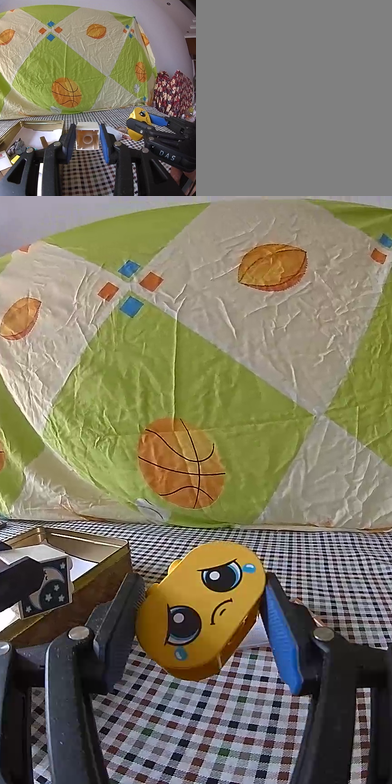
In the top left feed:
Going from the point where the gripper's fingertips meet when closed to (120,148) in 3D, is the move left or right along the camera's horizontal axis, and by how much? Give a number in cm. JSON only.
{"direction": "right", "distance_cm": 3.6}

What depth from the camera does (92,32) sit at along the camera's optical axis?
450 millimetres

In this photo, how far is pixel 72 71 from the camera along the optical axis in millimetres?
442

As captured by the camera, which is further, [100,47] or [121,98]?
[121,98]

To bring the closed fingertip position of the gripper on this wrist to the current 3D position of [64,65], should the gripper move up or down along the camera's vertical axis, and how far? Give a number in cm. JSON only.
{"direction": "up", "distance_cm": 20.7}

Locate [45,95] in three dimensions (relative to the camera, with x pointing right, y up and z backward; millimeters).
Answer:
(-259, 16, -405)

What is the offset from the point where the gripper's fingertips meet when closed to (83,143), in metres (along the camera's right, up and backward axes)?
(-0.003, -0.017, 0.019)

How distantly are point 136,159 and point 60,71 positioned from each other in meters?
0.456

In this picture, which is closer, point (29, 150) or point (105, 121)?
point (29, 150)

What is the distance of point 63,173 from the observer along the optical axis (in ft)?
0.459

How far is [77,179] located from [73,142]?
122 mm

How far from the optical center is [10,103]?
0.333 meters

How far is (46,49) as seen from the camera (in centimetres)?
36.5

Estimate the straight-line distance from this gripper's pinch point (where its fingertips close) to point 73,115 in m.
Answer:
0.392

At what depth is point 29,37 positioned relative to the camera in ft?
1.007

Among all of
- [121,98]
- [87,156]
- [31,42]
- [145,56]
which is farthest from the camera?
[145,56]

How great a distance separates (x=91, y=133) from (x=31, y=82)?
0.423 metres

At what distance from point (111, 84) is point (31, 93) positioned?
452 mm

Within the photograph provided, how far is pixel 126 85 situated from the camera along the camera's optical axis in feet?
1.962

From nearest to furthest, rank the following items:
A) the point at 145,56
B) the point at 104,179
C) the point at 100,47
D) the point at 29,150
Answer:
the point at 29,150 < the point at 104,179 < the point at 100,47 < the point at 145,56

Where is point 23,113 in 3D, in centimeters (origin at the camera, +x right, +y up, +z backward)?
(-40.9, -8.0, -38.4)

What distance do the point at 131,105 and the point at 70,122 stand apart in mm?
445

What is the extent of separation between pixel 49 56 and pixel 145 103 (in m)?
0.740

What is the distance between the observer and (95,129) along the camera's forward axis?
109mm

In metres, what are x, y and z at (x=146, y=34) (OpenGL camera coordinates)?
(0.467, 0.589, -0.617)

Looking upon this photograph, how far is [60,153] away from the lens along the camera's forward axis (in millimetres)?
65

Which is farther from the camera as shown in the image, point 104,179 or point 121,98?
point 121,98
